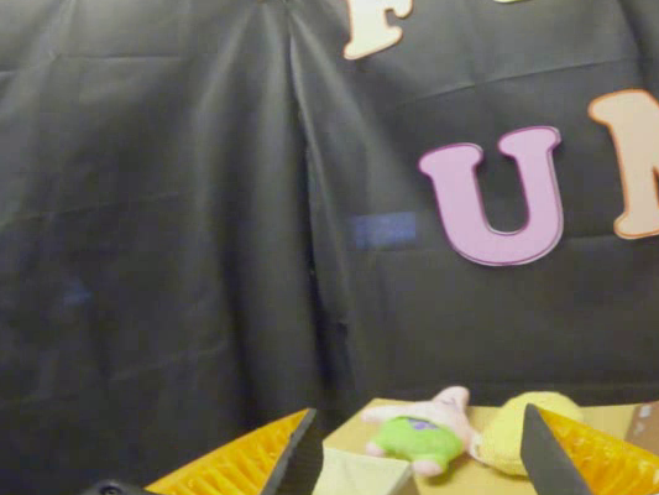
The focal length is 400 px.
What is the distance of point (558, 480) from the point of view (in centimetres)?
8.6

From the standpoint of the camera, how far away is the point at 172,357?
80.9 centimetres

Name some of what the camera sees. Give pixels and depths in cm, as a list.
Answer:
- yellow plush [512, 430]: 46.8 cm

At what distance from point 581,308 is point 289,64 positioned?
3.430 feet

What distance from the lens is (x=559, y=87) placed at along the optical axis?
0.66 metres

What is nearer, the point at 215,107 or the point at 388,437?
the point at 388,437

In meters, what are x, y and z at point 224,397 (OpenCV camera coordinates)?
(-0.256, 0.382, 0.851)

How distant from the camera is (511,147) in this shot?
0.75 metres

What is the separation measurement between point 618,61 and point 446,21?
423 mm

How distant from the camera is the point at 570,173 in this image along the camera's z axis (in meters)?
0.68

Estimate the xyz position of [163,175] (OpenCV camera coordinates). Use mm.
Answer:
(-384, -184, 861)

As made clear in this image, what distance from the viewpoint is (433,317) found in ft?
2.98

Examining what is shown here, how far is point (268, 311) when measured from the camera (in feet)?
3.13

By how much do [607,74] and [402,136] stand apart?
49.5 centimetres

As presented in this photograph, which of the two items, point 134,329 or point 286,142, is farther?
point 286,142

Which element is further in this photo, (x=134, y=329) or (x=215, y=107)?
(x=215, y=107)

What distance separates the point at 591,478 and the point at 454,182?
2.730ft

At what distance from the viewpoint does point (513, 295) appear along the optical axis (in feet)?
2.56
